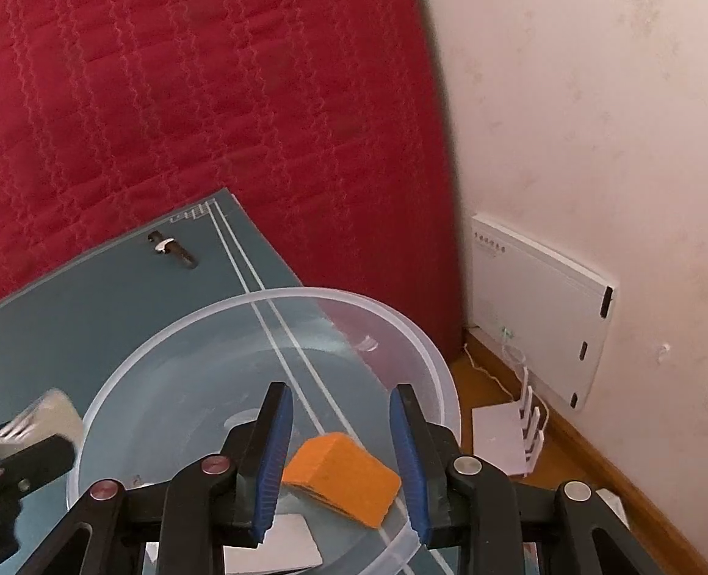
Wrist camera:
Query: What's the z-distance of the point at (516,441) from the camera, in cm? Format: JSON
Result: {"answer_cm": 84.4}
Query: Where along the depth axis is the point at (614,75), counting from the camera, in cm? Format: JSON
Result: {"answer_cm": 38.6}
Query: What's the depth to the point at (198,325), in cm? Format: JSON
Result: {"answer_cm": 26.1}
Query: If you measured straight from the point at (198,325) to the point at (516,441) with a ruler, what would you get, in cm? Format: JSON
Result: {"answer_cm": 87.2}
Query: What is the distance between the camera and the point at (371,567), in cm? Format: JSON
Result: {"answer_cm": 10.9}
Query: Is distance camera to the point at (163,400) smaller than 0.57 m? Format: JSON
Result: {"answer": true}
